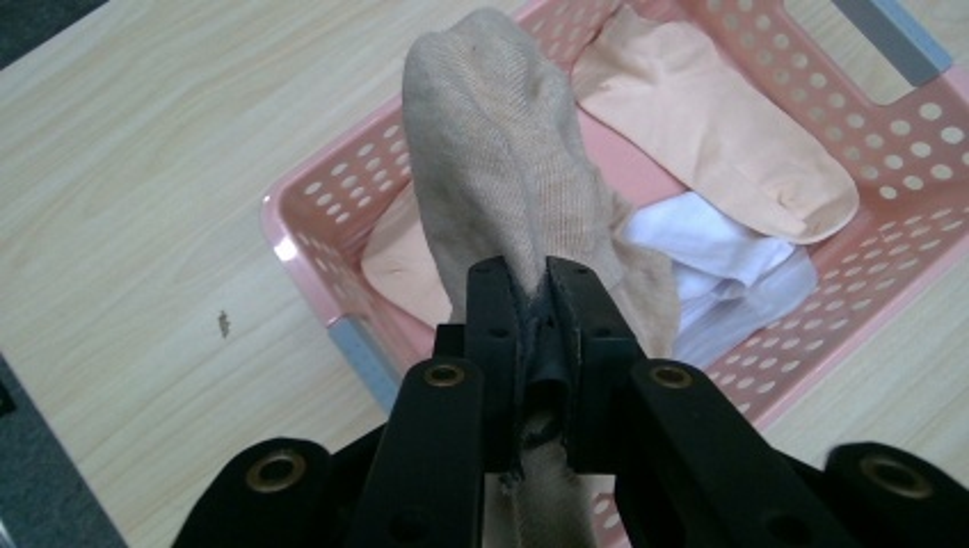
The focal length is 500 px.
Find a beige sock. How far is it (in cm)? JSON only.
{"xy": [657, 85], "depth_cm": 30.7}
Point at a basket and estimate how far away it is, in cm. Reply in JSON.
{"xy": [897, 142], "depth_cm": 26.2}
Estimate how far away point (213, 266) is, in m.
0.295
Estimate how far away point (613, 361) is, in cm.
7.9
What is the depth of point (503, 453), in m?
0.081
